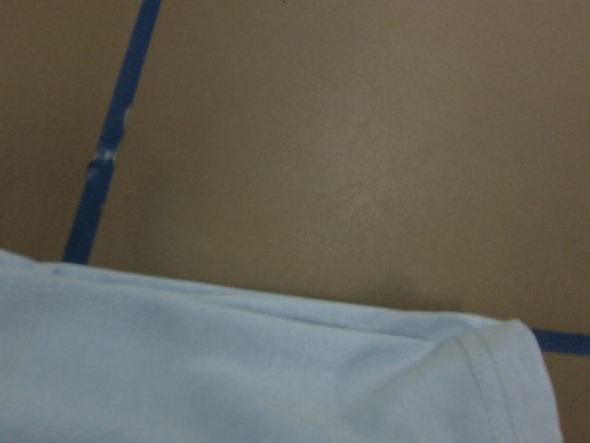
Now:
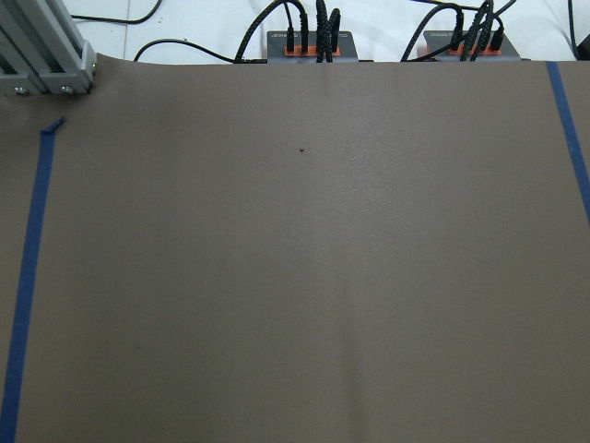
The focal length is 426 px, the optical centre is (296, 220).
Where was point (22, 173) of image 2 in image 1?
out of view
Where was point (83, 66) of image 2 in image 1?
out of view
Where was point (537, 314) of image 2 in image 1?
out of view
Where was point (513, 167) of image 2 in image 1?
out of view
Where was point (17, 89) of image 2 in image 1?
out of view
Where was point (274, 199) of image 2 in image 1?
out of view
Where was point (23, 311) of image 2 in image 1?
out of view
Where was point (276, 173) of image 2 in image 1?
out of view
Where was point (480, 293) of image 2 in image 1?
out of view
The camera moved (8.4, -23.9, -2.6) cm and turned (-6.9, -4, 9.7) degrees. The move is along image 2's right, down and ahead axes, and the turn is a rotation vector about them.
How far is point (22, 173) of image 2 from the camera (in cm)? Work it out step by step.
Match in image 1: out of view, so can't triangulate
Depth ~ 30.5 cm
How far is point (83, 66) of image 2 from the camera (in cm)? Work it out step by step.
Match in image 1: out of view, so can't triangulate
Depth ~ 30.9 cm
